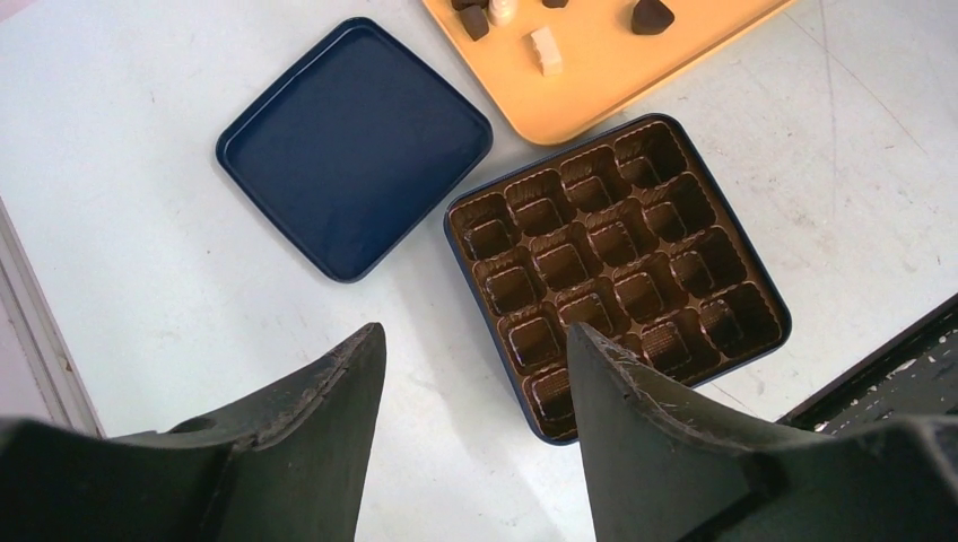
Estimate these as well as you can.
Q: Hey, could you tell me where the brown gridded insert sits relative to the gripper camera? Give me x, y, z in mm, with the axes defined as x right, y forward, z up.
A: (90, 370, 23)
